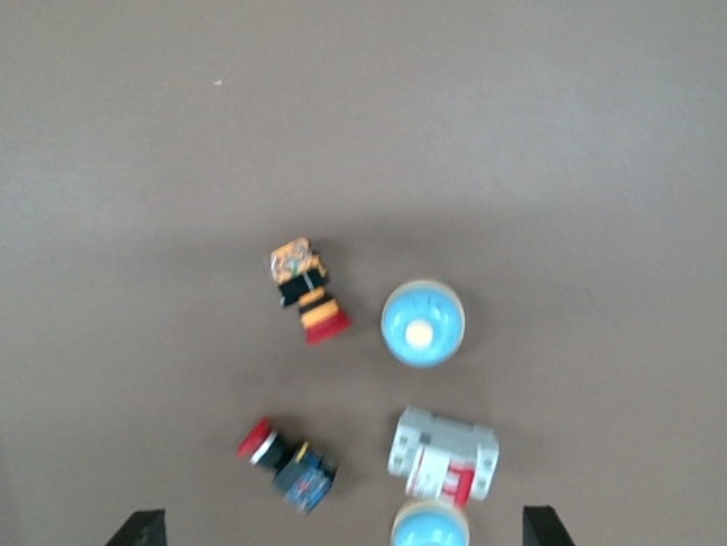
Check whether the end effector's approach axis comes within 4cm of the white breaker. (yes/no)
no

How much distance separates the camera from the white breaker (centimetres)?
About 42.5cm from the camera.

